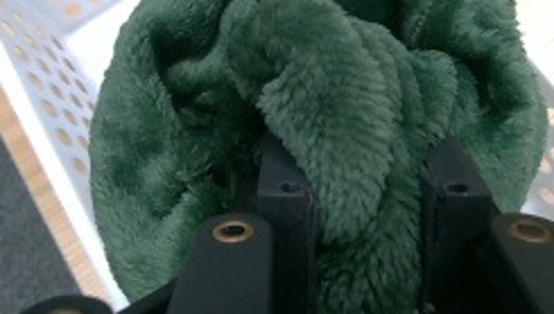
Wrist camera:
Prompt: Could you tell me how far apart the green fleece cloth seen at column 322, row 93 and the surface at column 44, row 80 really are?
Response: The surface at column 44, row 80 lies at a distance from the green fleece cloth seen at column 322, row 93 of about 172 mm.

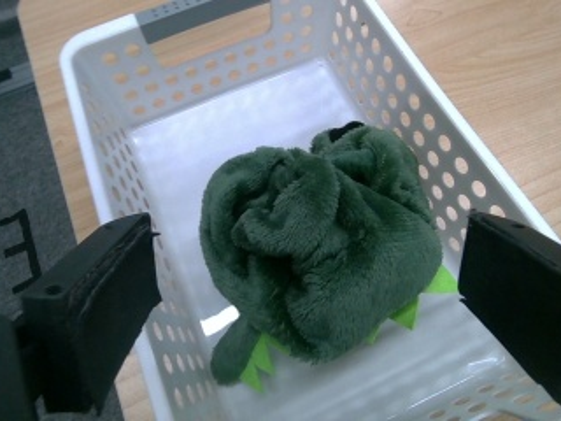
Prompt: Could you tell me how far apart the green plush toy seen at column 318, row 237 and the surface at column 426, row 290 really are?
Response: The surface at column 426, row 290 lies at a distance from the green plush toy seen at column 318, row 237 of about 73 mm.

